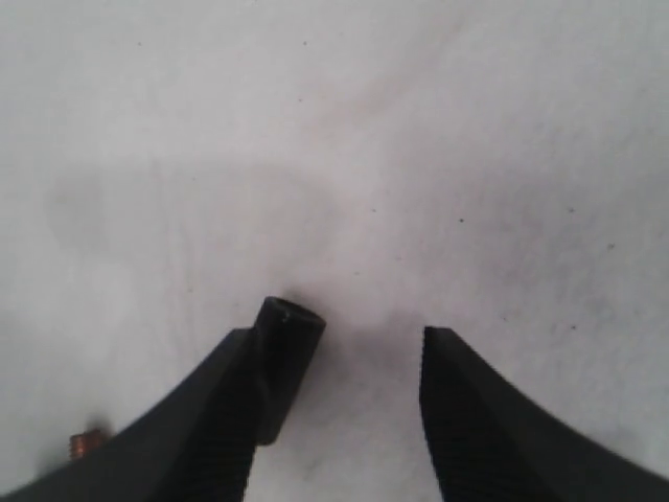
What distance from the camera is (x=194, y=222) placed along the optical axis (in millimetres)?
157

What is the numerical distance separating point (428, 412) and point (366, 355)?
0.104 feet

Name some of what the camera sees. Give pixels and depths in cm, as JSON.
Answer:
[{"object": "black sleeve", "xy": [289, 334], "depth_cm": 13.2}]

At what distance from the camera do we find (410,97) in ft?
0.476

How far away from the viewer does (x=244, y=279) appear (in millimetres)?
151

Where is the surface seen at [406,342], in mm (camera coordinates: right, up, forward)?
(19, -30, 138)

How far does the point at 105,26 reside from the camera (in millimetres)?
173

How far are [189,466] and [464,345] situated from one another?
5.9 cm

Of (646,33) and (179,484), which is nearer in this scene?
(179,484)

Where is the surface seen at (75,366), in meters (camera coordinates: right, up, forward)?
(-0.080, -0.043, 0.161)

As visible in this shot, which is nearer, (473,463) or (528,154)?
(473,463)

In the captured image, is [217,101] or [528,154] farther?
[217,101]

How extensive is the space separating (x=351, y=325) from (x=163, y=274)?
60mm

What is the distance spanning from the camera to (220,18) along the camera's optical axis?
0.534 feet

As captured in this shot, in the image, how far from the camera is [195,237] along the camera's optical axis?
156 mm

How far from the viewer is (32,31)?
180 millimetres

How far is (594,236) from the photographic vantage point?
130mm

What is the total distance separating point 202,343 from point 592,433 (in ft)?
0.346
